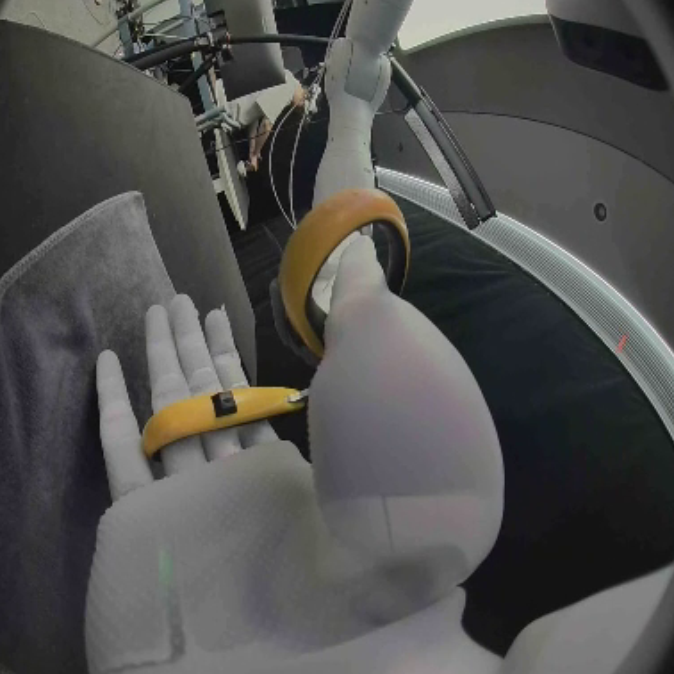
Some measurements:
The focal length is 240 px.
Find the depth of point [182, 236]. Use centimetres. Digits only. 29.9
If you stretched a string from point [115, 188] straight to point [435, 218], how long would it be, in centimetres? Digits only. 243.0
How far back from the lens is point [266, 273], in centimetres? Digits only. 176.2
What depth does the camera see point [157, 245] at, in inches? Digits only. 8.7
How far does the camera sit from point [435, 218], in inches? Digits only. 83.7
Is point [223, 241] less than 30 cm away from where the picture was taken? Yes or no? no
